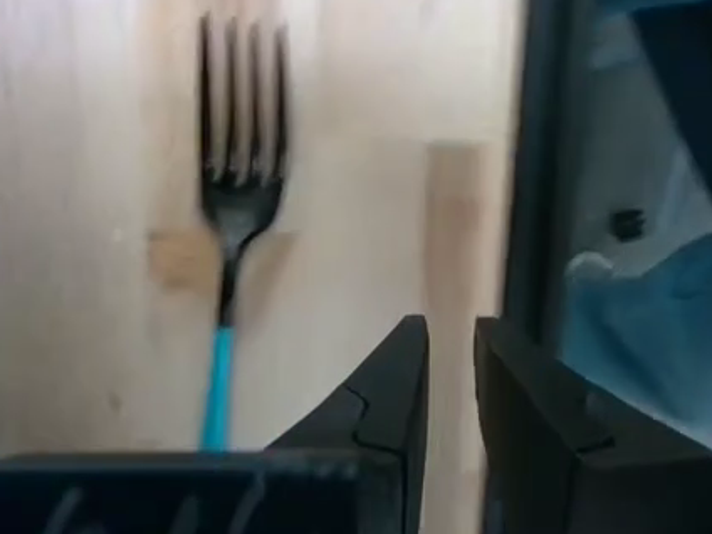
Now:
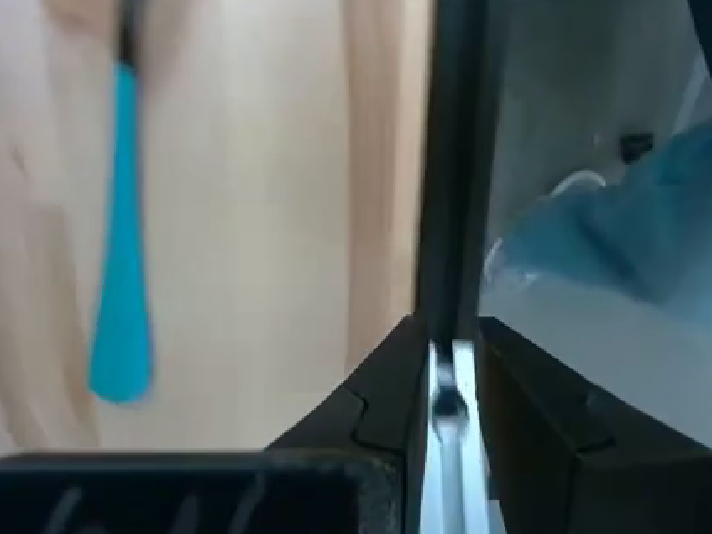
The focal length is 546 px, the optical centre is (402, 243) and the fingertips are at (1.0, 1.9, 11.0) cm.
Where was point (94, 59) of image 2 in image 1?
[194, 310]
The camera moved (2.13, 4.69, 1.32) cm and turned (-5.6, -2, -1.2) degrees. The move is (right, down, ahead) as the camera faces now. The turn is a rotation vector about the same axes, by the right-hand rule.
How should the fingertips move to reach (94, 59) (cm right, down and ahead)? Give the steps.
In image 1: (194, 310)
Lens distortion: small
Corrected for the turn = (194, 310) rotated by (5.6, 2, 1.2) degrees = (216, 252)
Parallax in y = 252 - 59 = 193 px
Pixels from centre = 252 - 243 = 9 px
Depth = (focal length * move down - pixels from centre * move ahead) / parallax = (546 * 4.69 - 9 * 1.32) / 193 = (2560.74 - 11.88) / 193 = 2548.86 / 193 = 13.2 cm
Right of the camera = (x - centre x) * depth / focal length = (94 - 402) * 13.2 / 546 = -7.4 cm
Down from the camera = (y - centre y) * depth / focal length = (59 - 243) * 13.2 / 546 = -4.4 cm
Offset = (right, down, depth) - fingertips = (-7.4, -4.4, 13.2) - (1.0, 1.9, 11.0) = (-8.4, -6.3, 2.2) cm
Between the fingers? no
